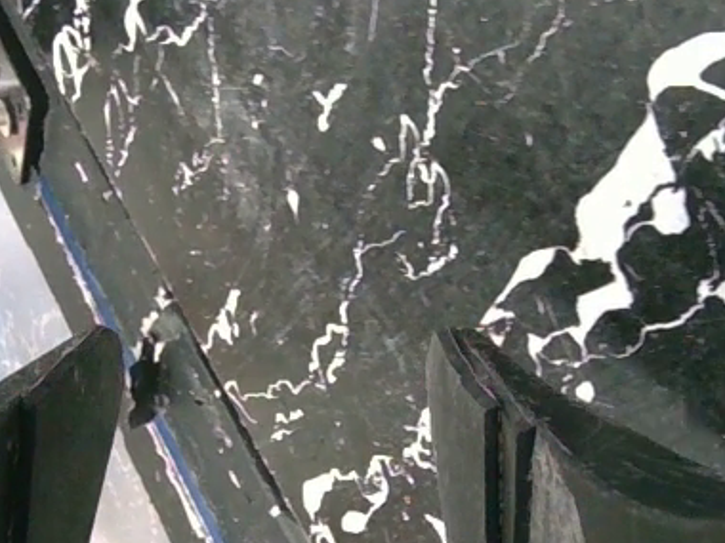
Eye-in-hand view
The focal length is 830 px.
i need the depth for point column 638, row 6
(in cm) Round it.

13 centimeters.

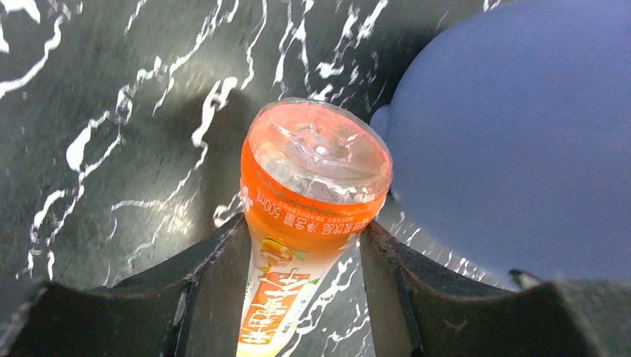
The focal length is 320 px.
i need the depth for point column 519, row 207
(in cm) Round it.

16 centimeters.

